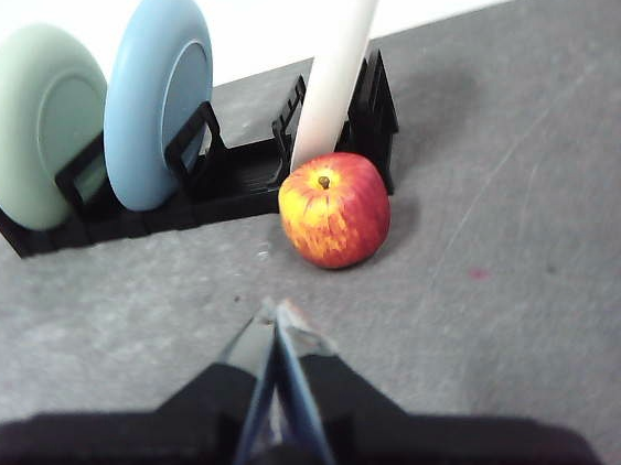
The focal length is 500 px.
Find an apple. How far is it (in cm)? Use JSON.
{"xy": [332, 201], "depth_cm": 29.5}
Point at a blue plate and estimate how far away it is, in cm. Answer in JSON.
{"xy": [161, 76], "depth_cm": 37.1}
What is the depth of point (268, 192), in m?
0.417
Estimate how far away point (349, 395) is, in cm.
8.5
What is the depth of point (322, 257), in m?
0.316
